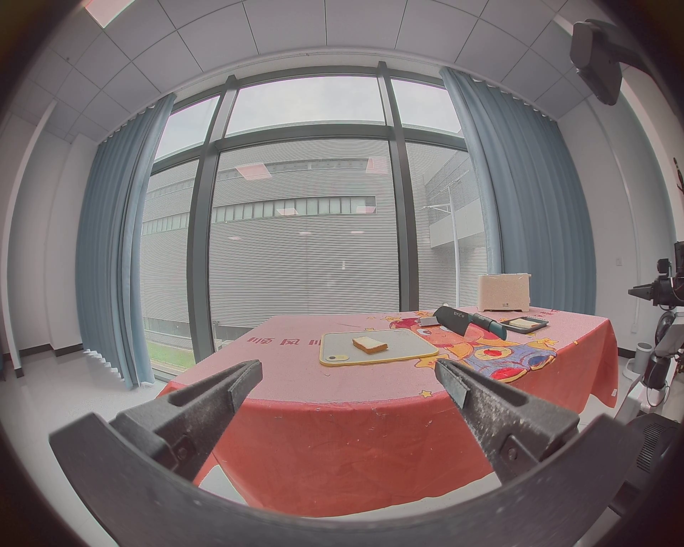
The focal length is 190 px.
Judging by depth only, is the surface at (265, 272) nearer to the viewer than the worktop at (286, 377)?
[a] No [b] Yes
a
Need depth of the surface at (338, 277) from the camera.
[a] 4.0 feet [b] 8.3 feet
a
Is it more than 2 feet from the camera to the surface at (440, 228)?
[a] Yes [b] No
a
